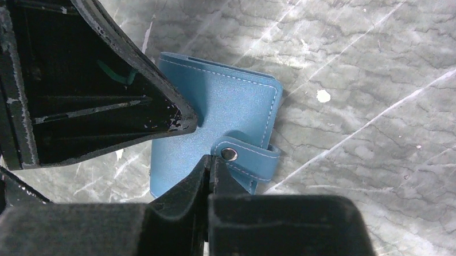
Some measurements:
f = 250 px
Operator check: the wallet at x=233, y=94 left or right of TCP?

The wallet at x=233, y=94? right.

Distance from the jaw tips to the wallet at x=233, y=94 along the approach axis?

Approximately 0.023 metres.

